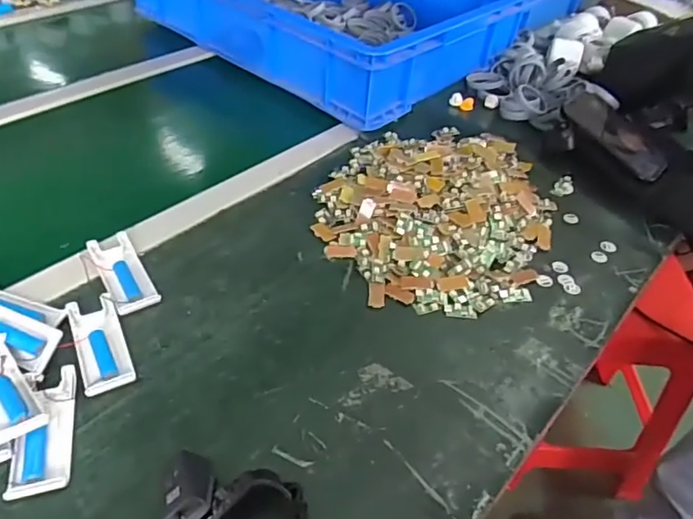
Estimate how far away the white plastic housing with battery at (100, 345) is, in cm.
47.6
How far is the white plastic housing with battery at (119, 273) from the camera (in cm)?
54.1
